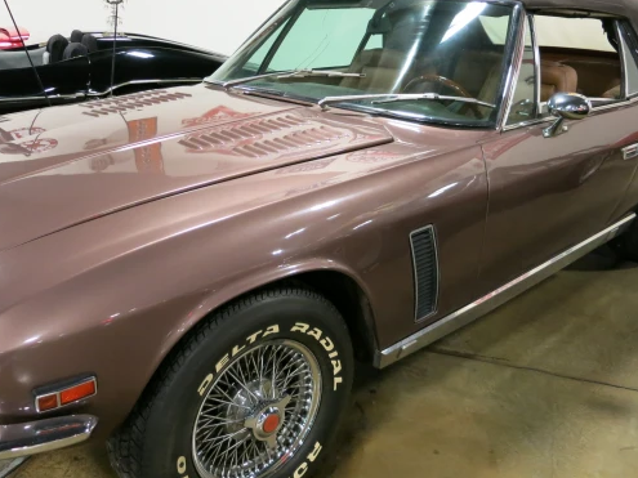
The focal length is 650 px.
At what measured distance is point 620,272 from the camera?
3504mm

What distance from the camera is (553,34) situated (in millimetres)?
3110

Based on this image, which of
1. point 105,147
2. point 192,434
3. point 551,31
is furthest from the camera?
point 551,31

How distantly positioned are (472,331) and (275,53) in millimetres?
1483

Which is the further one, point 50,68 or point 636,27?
point 50,68

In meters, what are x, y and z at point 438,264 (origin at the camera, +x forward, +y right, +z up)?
(2.00, 0.36, -0.08)

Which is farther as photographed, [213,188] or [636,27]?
[636,27]

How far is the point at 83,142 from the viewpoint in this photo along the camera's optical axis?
6.57 feet

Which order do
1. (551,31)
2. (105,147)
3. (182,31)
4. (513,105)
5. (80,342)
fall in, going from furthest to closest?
(182,31)
(551,31)
(513,105)
(105,147)
(80,342)

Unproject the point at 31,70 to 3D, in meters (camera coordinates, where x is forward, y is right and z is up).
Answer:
(3.85, -1.78, 1.04)

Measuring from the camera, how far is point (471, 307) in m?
2.25

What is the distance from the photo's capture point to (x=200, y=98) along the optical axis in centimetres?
254

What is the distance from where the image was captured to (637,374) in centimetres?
265

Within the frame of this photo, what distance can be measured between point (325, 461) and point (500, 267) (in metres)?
0.87

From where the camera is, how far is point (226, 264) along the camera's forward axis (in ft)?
4.89

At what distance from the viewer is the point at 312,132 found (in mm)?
2093

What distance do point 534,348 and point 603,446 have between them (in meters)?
0.60

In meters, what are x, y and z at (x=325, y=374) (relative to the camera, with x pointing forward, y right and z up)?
(1.86, 0.02, -0.38)

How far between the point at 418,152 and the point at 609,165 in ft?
3.47

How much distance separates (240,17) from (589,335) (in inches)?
202

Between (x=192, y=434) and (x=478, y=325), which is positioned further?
(x=478, y=325)

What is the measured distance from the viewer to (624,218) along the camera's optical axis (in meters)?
3.09

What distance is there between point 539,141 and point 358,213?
2.97 ft
